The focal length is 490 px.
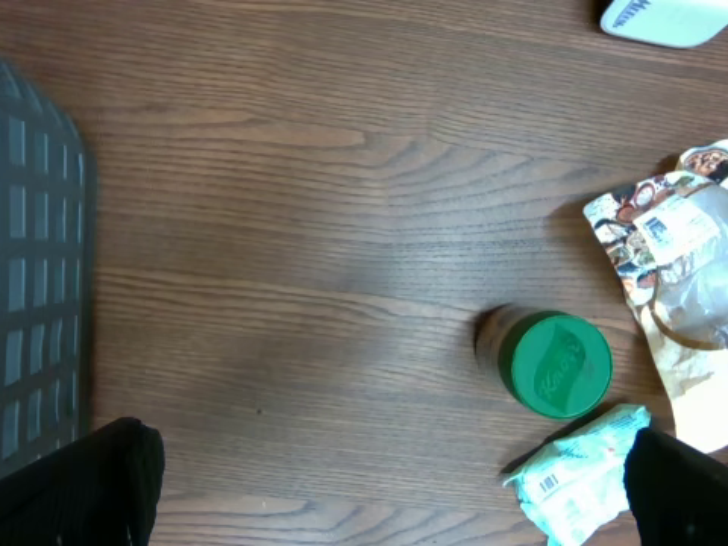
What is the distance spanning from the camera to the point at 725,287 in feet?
1.126

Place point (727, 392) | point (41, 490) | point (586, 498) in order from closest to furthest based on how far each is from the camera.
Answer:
1. point (41, 490)
2. point (727, 392)
3. point (586, 498)

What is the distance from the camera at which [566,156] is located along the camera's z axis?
37.8 cm

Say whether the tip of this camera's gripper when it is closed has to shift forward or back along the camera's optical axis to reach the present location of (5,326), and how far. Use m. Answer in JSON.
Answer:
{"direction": "forward", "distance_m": 0.147}

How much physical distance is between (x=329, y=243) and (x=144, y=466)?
0.935 ft

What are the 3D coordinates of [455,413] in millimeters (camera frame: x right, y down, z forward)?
(72, 109, 379)

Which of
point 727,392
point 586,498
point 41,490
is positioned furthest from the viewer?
point 586,498

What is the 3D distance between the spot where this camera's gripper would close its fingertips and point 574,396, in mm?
241

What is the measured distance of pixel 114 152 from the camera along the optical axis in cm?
36.7

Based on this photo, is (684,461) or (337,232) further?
(337,232)

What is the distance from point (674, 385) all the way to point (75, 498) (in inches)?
14.85

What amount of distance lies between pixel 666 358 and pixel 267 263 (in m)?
0.305

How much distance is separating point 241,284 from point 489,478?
0.244 metres

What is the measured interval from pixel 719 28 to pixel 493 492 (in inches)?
15.31

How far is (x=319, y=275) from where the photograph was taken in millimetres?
374

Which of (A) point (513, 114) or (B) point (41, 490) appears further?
(A) point (513, 114)

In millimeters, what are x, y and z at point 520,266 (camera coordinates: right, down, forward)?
(123, -5, 378)

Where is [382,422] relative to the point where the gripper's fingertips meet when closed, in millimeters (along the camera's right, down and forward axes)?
(11, 81, 283)

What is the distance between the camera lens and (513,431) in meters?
0.381

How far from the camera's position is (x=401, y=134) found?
0.374 meters

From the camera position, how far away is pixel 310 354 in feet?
1.230

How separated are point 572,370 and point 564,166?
0.553 ft

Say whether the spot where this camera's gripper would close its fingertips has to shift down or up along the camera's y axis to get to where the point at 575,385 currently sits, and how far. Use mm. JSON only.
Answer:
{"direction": "down", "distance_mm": 36}

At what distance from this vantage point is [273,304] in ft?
1.225

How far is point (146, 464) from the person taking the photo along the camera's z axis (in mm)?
96

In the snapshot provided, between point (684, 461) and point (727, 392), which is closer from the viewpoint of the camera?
point (684, 461)

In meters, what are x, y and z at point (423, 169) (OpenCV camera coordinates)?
(0.046, -0.079, 0.375)
